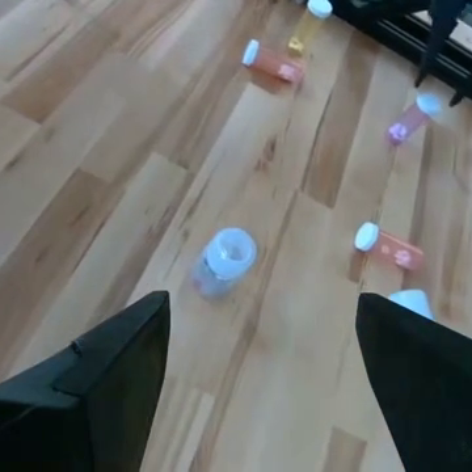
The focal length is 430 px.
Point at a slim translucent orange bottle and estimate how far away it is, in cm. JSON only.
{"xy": [261, 58], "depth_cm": 46.0}
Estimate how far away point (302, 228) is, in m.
0.40
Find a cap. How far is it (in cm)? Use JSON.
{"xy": [369, 230], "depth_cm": 40.1}
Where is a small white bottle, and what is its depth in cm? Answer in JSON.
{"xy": [226, 261], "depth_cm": 28.8}
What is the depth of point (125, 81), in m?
0.40
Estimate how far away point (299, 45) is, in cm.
50.5
